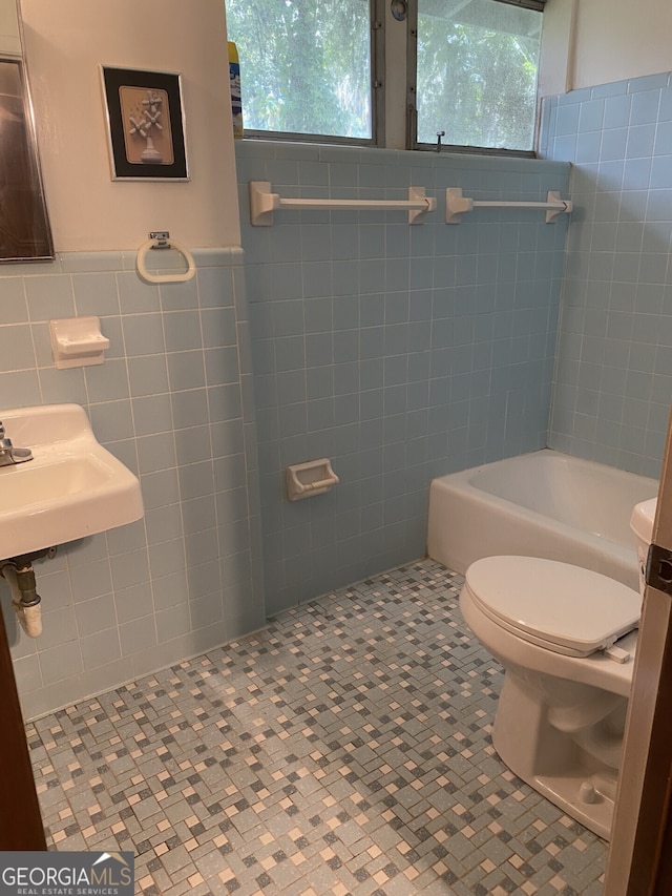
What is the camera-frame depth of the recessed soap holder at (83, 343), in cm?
165.7
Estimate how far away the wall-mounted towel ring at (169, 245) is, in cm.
174.6
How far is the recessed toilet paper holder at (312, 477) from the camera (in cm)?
227.7
